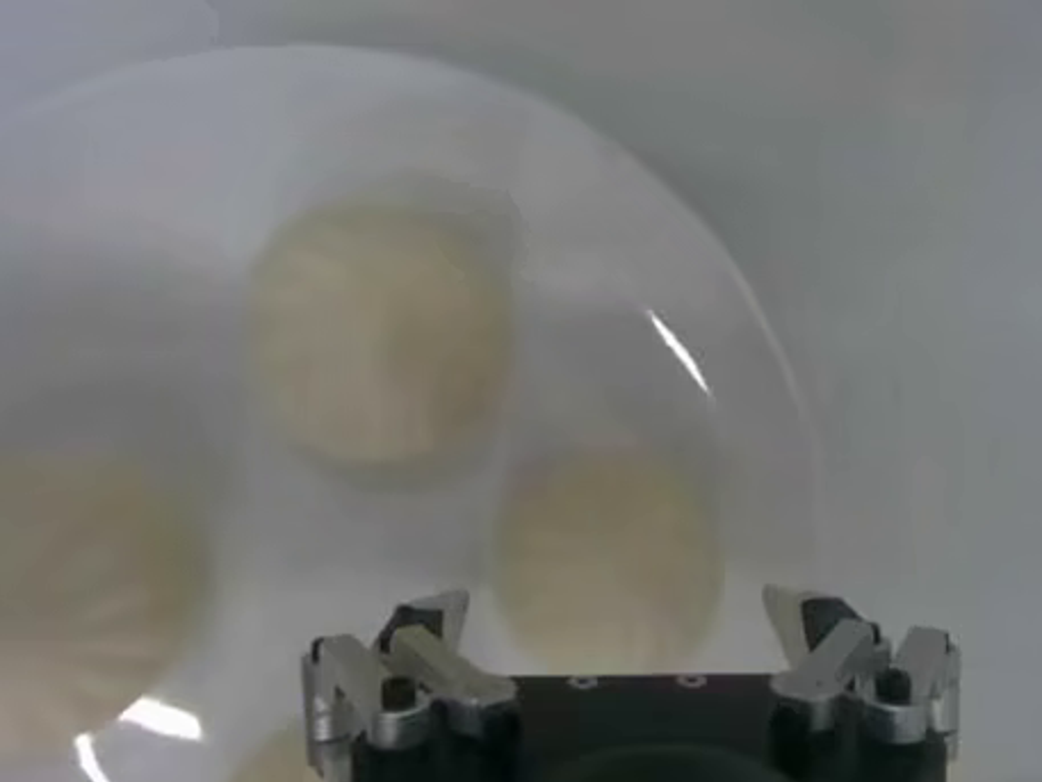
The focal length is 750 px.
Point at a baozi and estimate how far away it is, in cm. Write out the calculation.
Position in the image: (607, 550)
Edges: (496, 566), (722, 555)
Size in the image = √((722 - 496)² + (566 - 555)²) = 226 px
Real size ≈ 8.4 cm
Distance from the camera = focal length · real size / size in the image = 750 · 8.4 / 226 = 27.9 cm
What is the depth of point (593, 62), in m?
0.279
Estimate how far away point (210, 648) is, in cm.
22.7
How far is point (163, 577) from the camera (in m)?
0.224
